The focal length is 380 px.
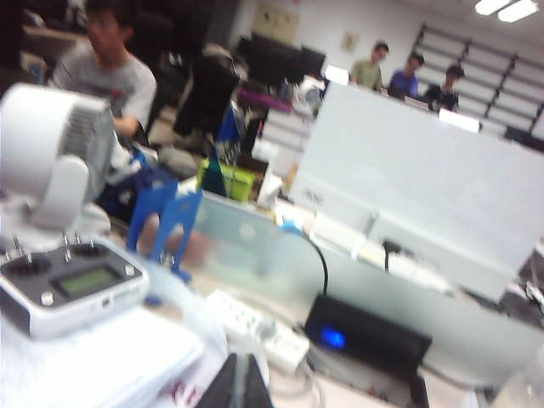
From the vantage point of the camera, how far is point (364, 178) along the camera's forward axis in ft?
2.925

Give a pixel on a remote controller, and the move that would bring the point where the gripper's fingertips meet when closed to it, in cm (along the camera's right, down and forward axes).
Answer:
(69, 285), offset (-25.8, 6.4, 40.0)

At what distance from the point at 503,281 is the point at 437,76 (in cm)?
502.4

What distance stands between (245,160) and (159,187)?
34.1cm

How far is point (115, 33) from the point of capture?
1639 millimetres

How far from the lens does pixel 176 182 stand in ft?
2.362

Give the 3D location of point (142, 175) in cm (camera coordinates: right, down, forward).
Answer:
(-33.3, -7.2, 94.2)

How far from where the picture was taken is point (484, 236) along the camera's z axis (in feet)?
2.667

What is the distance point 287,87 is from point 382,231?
350.8 centimetres

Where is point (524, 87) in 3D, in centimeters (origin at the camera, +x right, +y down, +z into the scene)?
(304.1, -146.6, 481.3)

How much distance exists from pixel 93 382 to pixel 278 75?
4265mm

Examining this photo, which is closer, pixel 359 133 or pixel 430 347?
pixel 430 347

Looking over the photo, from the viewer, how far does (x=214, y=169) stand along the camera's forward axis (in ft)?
2.959

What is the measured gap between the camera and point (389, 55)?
5.404 m

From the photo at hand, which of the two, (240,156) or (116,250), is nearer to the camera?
(116,250)

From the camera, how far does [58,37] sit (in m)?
3.311

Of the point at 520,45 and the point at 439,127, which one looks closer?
the point at 439,127

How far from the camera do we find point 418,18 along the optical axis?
514.0 centimetres
